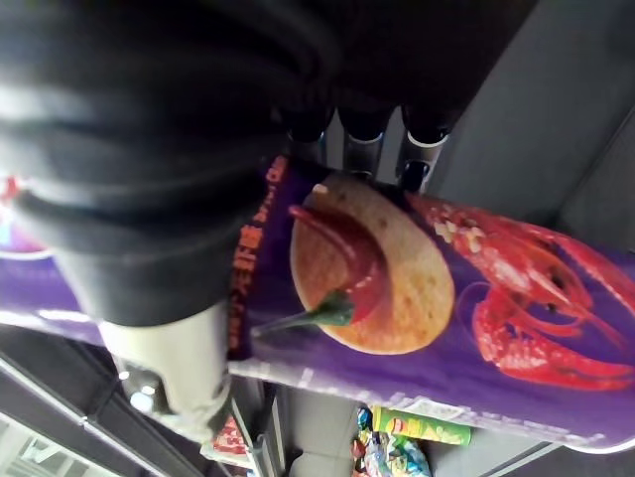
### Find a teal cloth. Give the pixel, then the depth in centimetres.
No teal cloth in view, so I can't say.

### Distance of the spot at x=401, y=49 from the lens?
7.0 cm.

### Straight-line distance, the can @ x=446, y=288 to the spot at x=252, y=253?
6.1 cm.

